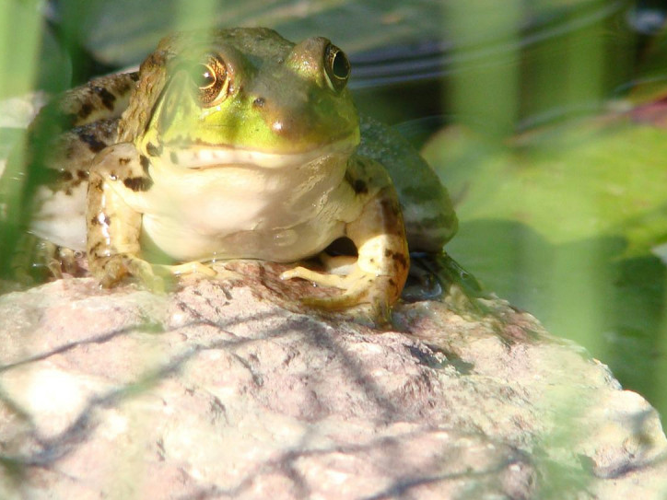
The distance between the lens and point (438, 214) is 24 cm.
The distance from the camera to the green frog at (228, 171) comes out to 21 cm.
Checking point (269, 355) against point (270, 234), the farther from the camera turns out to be point (270, 234).
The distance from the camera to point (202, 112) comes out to 21 cm.
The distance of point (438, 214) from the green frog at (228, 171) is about 4 cm.
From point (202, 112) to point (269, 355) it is 4 cm.
